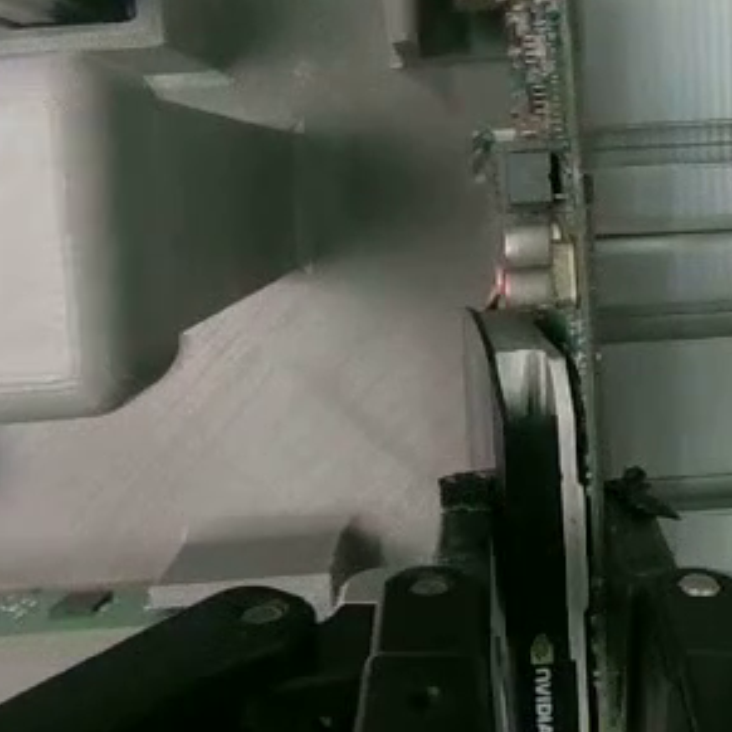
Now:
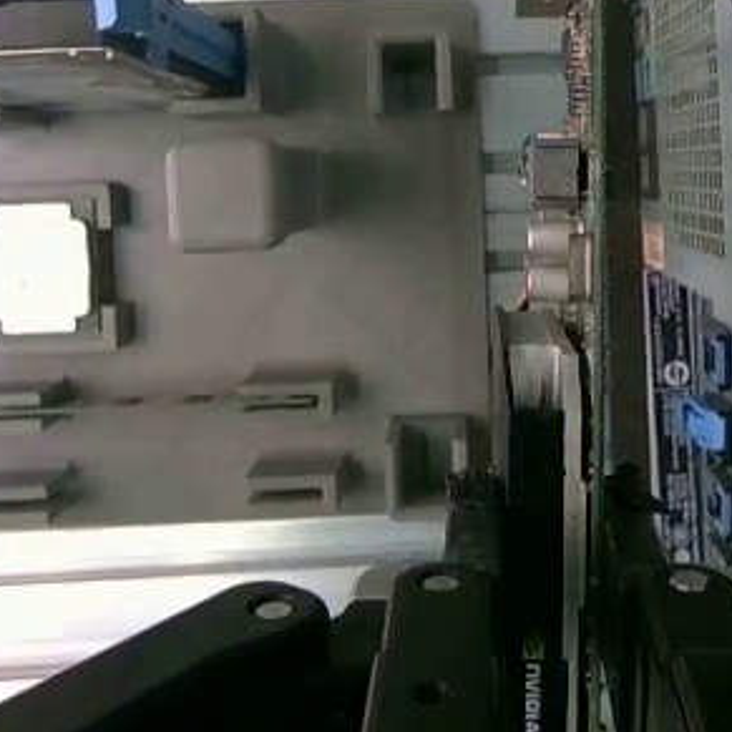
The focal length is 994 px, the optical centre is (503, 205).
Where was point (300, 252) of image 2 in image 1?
[268, 317]
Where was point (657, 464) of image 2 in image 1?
out of view
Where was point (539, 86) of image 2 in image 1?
[692, 2]
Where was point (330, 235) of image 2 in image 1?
[321, 284]
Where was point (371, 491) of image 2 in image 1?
out of view
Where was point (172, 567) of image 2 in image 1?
out of view
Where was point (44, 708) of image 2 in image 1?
on the gripper
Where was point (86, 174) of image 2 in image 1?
out of view
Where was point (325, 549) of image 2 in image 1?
out of view
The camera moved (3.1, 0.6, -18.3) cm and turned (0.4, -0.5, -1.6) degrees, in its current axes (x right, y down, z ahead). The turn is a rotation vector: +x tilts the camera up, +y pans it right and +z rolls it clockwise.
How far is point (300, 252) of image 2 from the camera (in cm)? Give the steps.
In image 1: (268, 317)
Lens distortion: small
Corrected for the turn = (268, 317) rotated by (-0.4, 0.5, 1.6) degrees = (274, 317)
Parallax in y = 317 − 252 = 65 px
Pixels from centre = 317 − 205 = 112 px
Depth = (focal length × move down − pixels from centre × move ahead) ÷ parallax = (994 × 0.6 − 112 × (-18.3)) ÷ 65 = (596.4 − (-2049.6)) ÷ 65 = 2646 ÷ 65 = 40.7 cm
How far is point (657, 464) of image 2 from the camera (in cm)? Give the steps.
In image 1: out of view, so can't triangulate
Depth ≈ 39.3 cm
